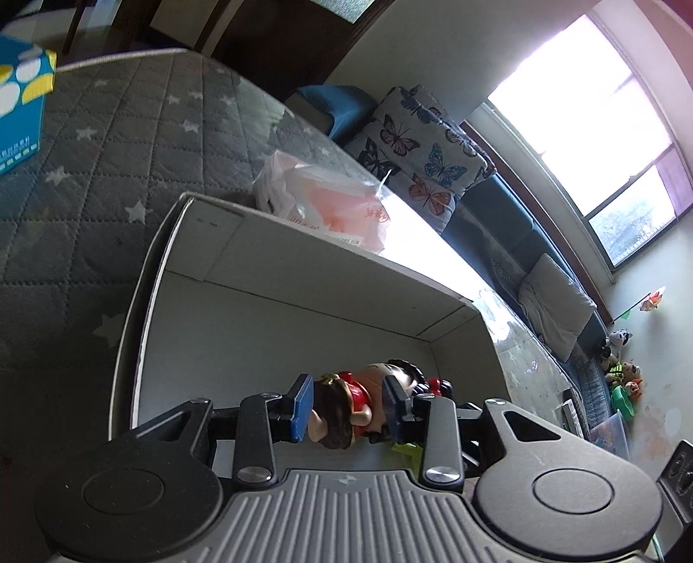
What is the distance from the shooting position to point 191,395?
6.47 inches

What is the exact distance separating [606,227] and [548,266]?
1352mm

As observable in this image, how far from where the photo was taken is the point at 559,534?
3.7cm

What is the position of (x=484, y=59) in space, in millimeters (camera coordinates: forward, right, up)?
(1319, 777, 1408)

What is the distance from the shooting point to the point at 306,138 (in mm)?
443

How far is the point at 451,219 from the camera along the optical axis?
171.7 cm

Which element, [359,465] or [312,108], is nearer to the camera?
[359,465]

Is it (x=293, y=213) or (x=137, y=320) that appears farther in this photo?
(x=293, y=213)

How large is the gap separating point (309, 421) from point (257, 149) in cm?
32.4

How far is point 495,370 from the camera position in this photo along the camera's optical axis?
0.28 meters

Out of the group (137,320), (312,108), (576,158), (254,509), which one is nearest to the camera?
(254,509)

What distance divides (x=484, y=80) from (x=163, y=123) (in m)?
1.86

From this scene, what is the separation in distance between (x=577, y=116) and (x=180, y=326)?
2.98 metres

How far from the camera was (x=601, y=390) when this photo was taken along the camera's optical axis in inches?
66.52

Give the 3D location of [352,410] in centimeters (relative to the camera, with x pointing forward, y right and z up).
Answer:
(17.3, 0.2, -5.9)

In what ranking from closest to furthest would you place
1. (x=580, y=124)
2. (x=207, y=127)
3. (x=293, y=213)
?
(x=293, y=213) < (x=207, y=127) < (x=580, y=124)

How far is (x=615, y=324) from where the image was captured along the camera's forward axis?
2.06 meters

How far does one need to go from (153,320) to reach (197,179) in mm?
157

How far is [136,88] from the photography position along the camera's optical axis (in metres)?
0.27

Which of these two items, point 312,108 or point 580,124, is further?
point 580,124

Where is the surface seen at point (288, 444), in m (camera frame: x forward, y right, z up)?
(0.185, -0.037, -0.087)

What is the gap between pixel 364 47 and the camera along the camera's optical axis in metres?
1.45

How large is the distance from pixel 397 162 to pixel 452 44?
888 mm
